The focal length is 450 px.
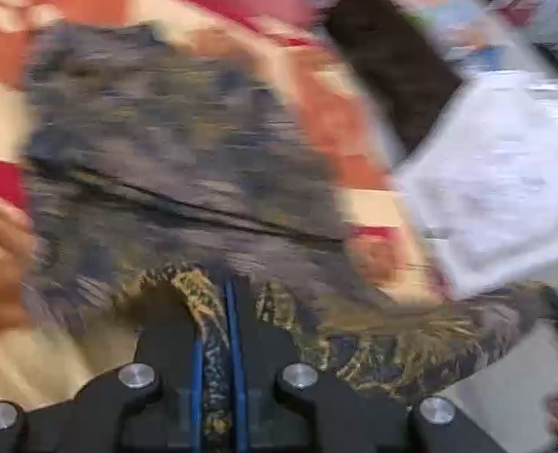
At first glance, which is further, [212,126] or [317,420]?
[212,126]

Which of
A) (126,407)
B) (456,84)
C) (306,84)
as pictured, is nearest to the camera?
(126,407)

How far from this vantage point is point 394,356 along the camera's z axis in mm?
136

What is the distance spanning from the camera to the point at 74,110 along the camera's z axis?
34.2cm

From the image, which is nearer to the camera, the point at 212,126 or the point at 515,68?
the point at 212,126

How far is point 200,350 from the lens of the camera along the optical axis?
92 mm

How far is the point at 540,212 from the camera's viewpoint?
0.884 m

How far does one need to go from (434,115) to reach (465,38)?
623 mm

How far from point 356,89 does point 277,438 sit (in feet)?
5.120

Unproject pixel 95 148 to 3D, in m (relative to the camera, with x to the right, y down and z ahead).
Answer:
(-0.150, -0.063, 0.338)

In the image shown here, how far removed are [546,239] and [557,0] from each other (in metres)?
2.355

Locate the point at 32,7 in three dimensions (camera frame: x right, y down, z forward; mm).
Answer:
(-246, -220, 358)

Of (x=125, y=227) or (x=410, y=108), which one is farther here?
(x=410, y=108)

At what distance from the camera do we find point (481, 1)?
214.5 centimetres

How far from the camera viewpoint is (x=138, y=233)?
0.328 m

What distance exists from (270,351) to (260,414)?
1.8cm

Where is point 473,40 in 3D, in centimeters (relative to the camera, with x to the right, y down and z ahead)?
(86.0, -75.2, 164.6)

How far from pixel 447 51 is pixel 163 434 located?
4.994 feet

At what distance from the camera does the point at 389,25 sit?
140.8 cm

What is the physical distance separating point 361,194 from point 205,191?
41.9cm

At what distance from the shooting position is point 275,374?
84mm

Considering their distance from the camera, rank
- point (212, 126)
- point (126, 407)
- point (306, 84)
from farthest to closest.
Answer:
point (306, 84), point (212, 126), point (126, 407)

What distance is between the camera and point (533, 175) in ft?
2.950
